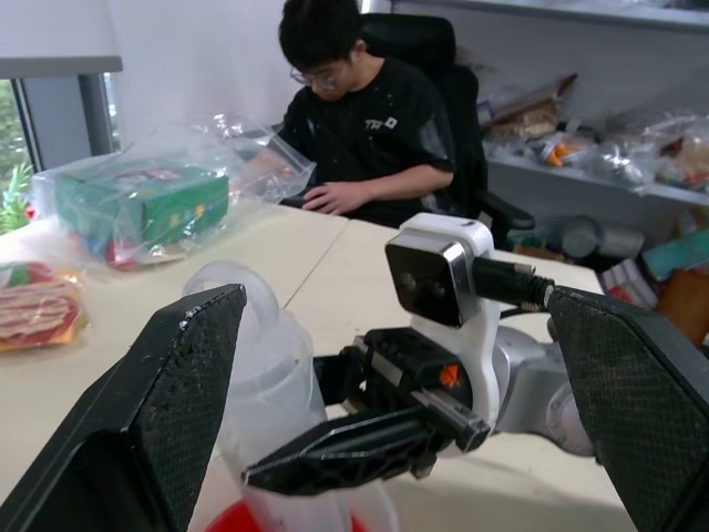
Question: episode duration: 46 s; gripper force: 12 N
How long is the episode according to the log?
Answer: The episode lasts 46 s.

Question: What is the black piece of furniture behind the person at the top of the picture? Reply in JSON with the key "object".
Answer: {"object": "office chair"}

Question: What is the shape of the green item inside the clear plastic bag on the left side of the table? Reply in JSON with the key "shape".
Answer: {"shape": "rectangular box"}

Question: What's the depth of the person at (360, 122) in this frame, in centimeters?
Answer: 107.0

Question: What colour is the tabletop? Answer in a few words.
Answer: Cream or off-white

